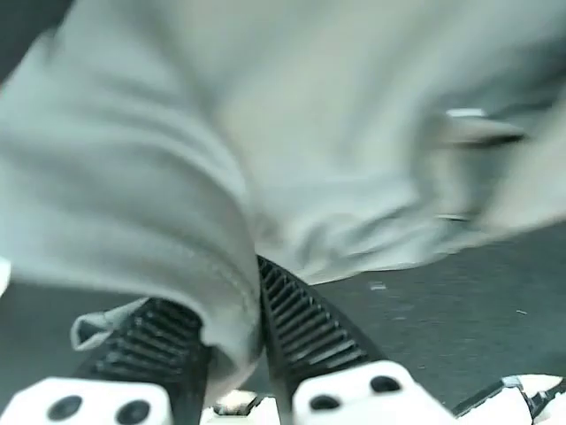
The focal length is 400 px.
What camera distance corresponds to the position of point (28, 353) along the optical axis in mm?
237

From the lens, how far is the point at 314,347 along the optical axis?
101mm

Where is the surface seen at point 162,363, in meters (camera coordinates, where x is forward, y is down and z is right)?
(0.095, 0.036, -0.028)

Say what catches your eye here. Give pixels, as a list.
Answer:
- grey shirt (222, 177)

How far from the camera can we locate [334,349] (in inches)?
3.91

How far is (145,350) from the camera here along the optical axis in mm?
97

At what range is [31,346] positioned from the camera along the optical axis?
235 mm

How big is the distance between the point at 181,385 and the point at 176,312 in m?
0.025

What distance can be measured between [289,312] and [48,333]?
0.604 feet

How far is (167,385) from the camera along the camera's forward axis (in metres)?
0.089

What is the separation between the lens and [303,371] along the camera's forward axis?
94 mm

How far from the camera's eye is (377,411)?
0.263 feet

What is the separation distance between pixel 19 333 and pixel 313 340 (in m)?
0.207

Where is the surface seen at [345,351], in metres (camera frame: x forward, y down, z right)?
(0.099, 0.034, 0.016)
